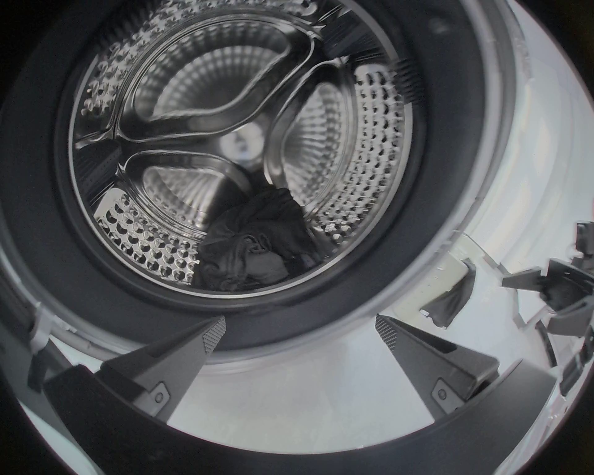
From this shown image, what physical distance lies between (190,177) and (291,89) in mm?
255

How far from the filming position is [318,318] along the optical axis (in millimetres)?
187

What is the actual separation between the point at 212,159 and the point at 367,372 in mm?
704

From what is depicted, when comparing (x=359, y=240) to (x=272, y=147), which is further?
(x=272, y=147)

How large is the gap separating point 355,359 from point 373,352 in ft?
0.250

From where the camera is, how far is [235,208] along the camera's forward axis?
341 mm

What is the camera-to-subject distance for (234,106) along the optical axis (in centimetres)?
21.3

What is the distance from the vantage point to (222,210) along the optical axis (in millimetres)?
335

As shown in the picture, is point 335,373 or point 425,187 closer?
point 425,187

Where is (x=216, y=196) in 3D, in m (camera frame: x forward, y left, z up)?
(0.314, 0.170, 0.087)

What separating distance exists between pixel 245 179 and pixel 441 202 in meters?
0.319

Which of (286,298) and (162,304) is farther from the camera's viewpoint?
(286,298)

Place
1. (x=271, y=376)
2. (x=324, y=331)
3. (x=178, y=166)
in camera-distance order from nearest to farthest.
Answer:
(x=324, y=331) → (x=178, y=166) → (x=271, y=376)

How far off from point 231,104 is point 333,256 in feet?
0.996

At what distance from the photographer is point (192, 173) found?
0.268 m

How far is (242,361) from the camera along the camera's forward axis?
149mm

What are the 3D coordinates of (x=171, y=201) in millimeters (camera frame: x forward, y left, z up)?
(282, 263, 75)

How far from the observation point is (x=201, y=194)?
30.2 cm

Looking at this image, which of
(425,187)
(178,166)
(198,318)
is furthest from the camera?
(178,166)

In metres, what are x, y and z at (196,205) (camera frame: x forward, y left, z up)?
(0.310, 0.216, 0.068)

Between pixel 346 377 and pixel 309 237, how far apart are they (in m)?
0.442

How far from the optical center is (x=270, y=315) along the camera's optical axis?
19.8cm

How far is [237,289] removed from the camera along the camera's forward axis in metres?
0.215
